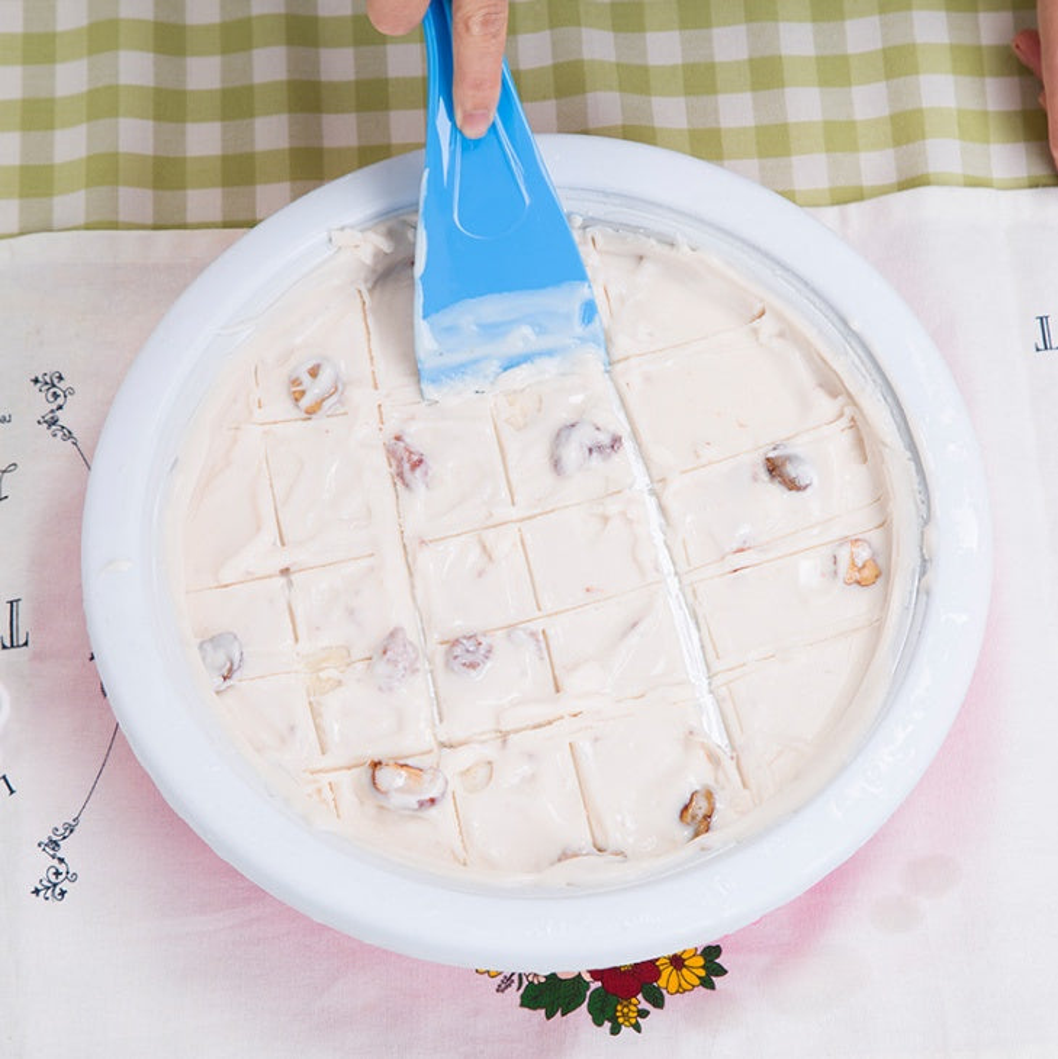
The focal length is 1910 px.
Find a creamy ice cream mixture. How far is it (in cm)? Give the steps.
Position in the image: (543, 569)
Edges: (177, 557), (909, 580)
Apparent size = sqrt((909 - 177)^2 + (580 - 557)^2) = 732 px
Physical size: about 22.4 cm
Distance from the camera = focal length * physical size / apparent size = 1910 * 22.4 / 732 = 58.4 cm
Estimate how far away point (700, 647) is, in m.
0.584
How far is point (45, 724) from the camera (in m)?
0.626
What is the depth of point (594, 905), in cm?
53.4
